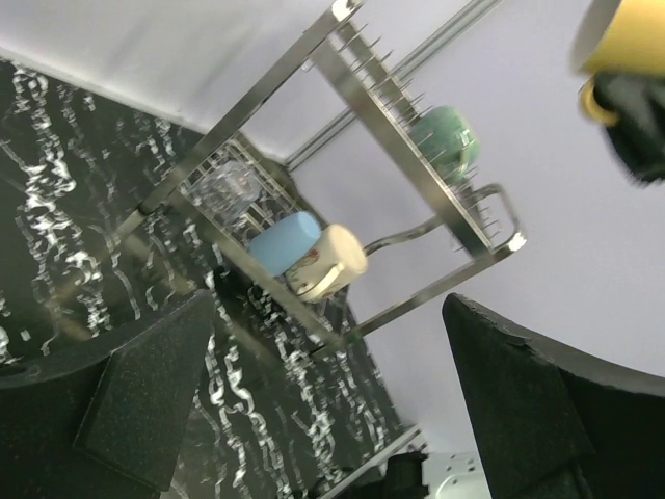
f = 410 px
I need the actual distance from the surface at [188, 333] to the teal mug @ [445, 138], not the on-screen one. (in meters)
0.554 m
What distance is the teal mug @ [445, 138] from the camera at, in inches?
23.6 in
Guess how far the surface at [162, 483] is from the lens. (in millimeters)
108 mm
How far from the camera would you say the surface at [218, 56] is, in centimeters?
73.7 cm
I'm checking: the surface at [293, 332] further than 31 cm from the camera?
yes
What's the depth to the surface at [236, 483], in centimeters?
49.8 cm
